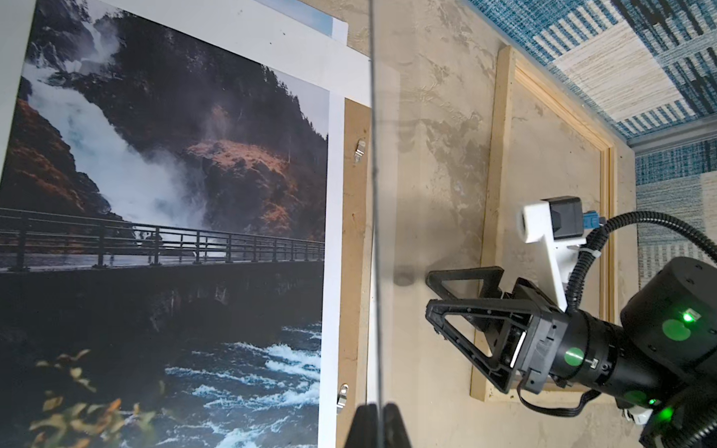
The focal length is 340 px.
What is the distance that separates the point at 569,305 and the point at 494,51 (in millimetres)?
360

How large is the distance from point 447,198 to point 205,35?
27.4cm

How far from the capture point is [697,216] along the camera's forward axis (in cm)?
62.2

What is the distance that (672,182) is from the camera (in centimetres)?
66.9

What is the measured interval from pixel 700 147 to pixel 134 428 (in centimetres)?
97.2

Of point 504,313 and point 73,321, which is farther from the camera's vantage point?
point 504,313

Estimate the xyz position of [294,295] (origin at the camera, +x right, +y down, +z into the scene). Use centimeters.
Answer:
(-5.2, 5.5, 28.0)

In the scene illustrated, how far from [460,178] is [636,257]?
0.526m

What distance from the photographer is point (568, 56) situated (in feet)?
1.828

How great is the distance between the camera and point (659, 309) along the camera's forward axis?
23.1cm

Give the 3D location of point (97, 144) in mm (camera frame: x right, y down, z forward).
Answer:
(-167, -47, 227)

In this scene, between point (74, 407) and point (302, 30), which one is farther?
point (302, 30)

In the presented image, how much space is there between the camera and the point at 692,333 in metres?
0.218

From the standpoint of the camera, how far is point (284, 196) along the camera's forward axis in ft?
0.938

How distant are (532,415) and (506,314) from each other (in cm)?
27.8

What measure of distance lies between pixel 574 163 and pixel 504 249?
0.254m

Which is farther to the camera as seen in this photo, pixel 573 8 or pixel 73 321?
pixel 573 8

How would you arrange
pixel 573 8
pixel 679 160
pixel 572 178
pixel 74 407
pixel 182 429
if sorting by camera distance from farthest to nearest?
pixel 679 160
pixel 572 178
pixel 573 8
pixel 182 429
pixel 74 407

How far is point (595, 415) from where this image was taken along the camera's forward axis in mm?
508

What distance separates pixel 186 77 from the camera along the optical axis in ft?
0.847

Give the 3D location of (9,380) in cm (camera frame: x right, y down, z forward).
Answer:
(-19.1, 8.1, 19.3)

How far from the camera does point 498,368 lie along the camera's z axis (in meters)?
0.243

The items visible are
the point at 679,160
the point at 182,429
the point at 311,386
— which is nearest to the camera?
the point at 182,429
